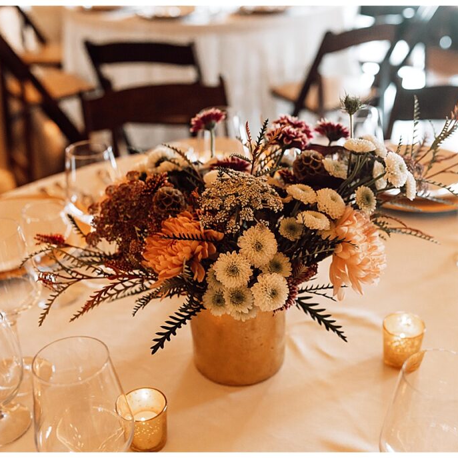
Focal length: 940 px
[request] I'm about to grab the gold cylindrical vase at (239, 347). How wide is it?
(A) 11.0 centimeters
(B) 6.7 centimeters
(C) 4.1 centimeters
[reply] A
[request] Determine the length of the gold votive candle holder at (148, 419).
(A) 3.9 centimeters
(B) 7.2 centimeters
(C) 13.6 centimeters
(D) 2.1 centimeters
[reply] B
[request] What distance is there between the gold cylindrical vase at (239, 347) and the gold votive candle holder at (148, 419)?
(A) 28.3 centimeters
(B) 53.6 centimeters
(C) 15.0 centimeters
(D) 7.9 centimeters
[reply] C
